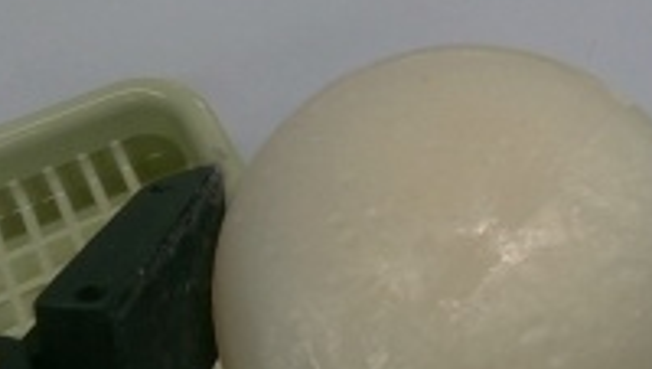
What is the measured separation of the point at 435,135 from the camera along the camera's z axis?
0.080 meters

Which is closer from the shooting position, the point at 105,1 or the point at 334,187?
the point at 334,187

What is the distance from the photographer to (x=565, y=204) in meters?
0.075

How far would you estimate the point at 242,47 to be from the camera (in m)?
0.234

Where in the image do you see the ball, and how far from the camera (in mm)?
(474, 298), 71 mm

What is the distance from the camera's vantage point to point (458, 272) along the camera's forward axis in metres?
0.073

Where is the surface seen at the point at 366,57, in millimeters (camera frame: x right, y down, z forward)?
(14, -42, 232)

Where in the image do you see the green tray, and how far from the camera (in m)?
[4,213], 0.182 m

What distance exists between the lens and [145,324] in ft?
0.236

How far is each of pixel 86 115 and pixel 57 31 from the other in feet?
0.231

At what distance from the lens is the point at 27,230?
18.0 cm

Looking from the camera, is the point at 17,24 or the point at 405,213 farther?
the point at 17,24

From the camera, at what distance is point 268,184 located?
0.282 ft

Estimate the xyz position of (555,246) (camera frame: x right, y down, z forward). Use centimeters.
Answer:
(2.4, 0.7, 7.3)

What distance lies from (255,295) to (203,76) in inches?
6.21

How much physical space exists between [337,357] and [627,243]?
0.033m

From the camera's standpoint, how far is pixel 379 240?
0.249ft

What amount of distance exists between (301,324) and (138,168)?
125 millimetres
